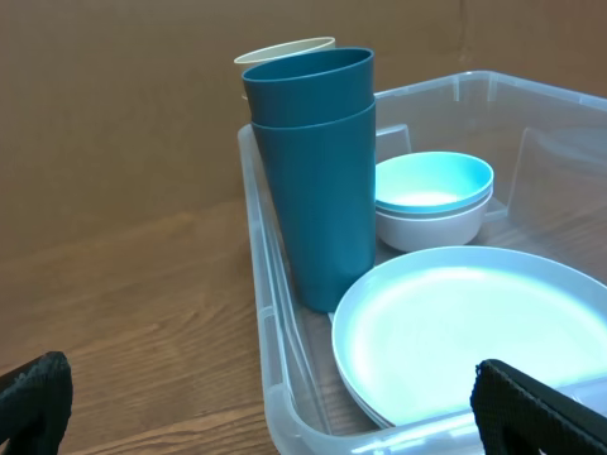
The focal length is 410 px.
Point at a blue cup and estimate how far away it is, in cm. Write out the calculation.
Pixel: (309, 89)
Edge pixels: (247, 99), (372, 78)
Apparent size = √((372 - 247)² + (99 - 78)²) = 127 px
Physical size ≈ 8.0 cm
Depth = focal length × physical size / apparent size = 410 × 8.0 / 127 = 25.8 cm
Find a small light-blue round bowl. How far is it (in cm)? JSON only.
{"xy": [430, 182], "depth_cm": 43.6}
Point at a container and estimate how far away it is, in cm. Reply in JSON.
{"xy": [579, 151], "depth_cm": 33.0}
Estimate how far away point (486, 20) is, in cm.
56.6
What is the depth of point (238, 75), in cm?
54.4
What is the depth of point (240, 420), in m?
0.285
